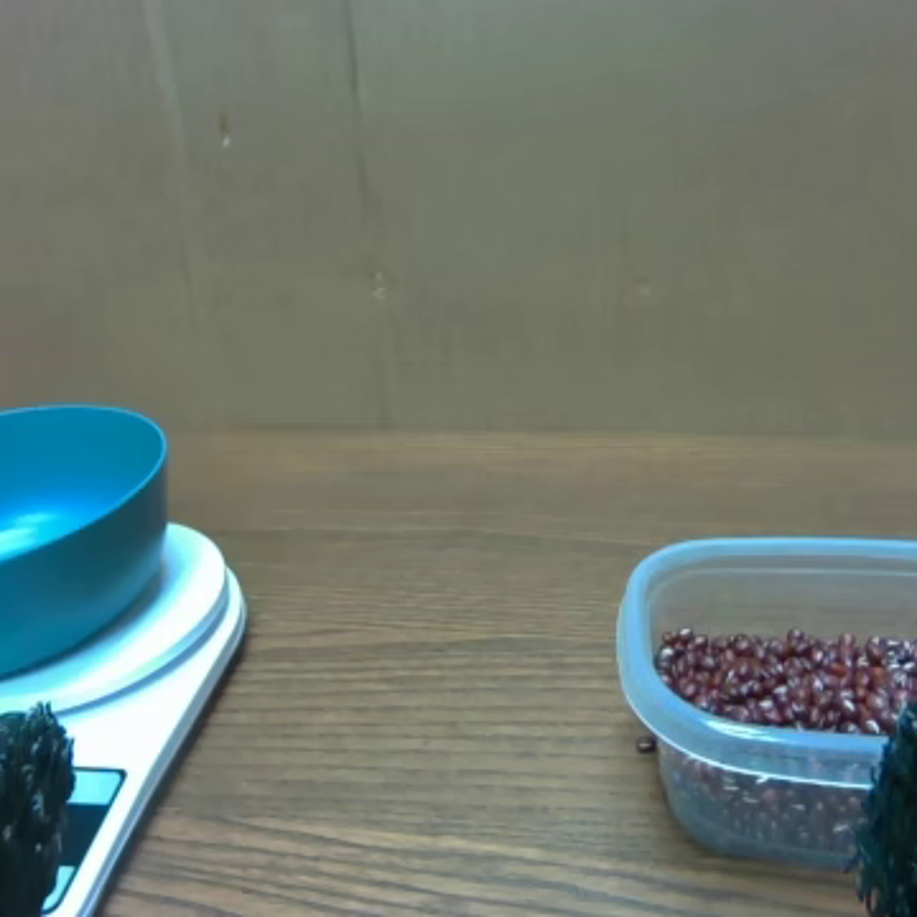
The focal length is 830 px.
To drag the bean tub seen at (869, 689) away from the centre of the photo, which way should it be pulled, right or left?
Answer: right
Which of the image's two halves, right or left, should you print if you want the part of the bean tub seen at (869, 689) in the print?
Answer: right
